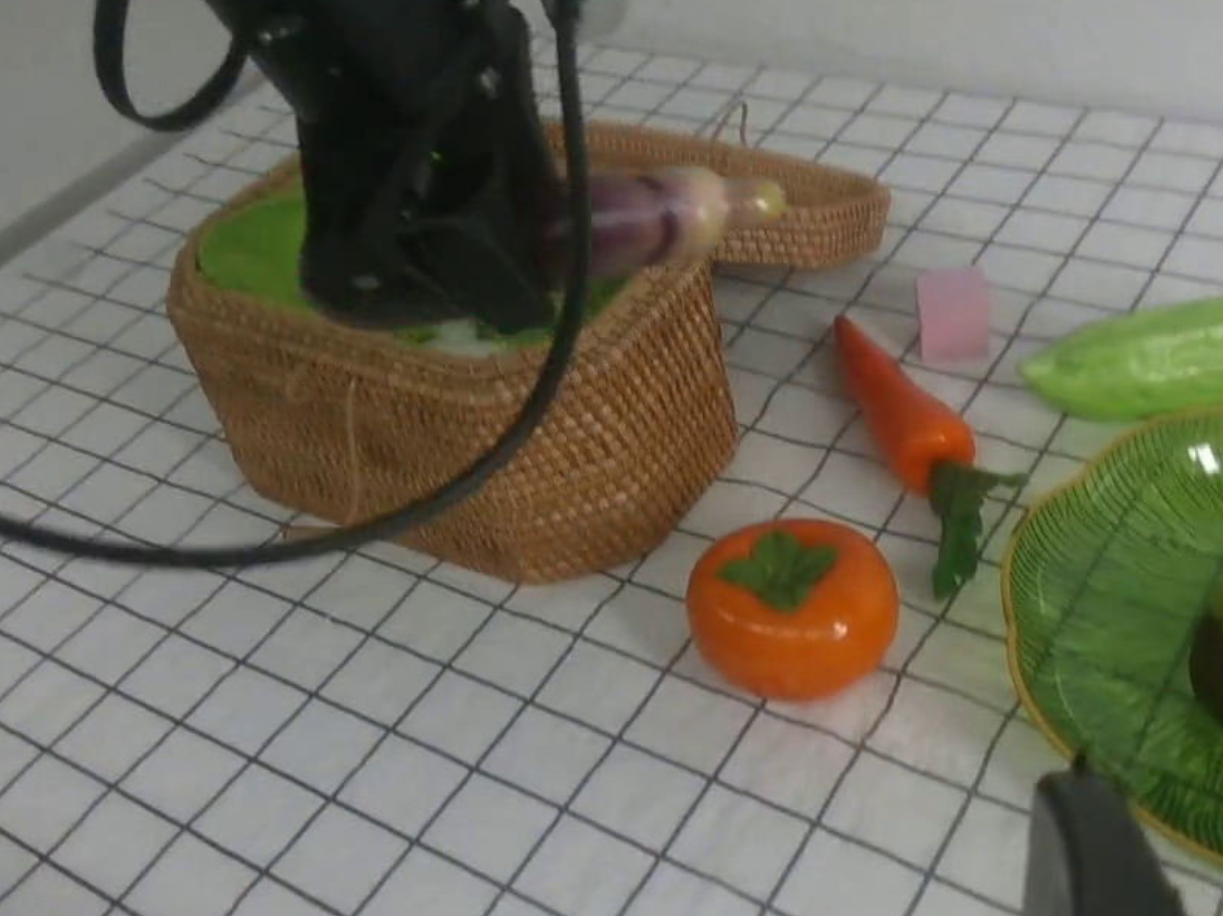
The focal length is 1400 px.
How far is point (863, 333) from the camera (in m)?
0.750
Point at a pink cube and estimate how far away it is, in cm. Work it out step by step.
Position in the image: (952, 313)
Edge pixels: (953, 268), (953, 369)
Apparent size = 369 - 268 = 101 px
Actual size ~ 5.3 cm
Distance = focal length * actual size / apparent size = 1400 * 5.3 / 101 = 73.5 cm
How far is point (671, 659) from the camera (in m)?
0.633
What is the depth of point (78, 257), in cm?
102.2
